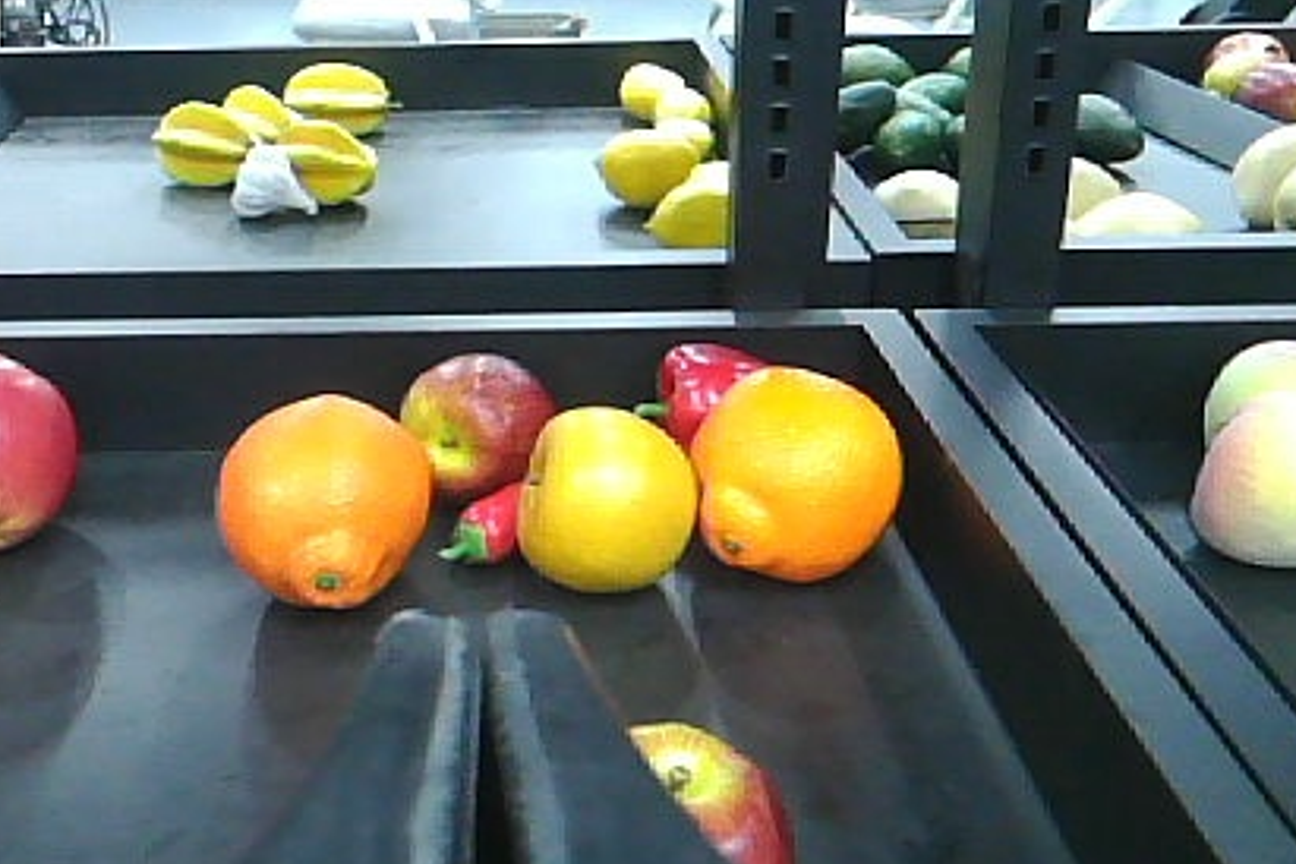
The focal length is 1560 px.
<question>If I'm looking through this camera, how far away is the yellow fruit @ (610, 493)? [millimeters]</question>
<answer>680 millimeters.</answer>
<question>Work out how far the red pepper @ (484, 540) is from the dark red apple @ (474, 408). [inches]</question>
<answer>2.7 inches.</answer>
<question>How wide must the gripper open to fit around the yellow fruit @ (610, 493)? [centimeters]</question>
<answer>7.7 centimeters.</answer>
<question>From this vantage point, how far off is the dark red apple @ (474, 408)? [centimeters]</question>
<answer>76.3 centimeters.</answer>
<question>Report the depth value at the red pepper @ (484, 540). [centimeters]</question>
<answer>73.0 centimeters.</answer>
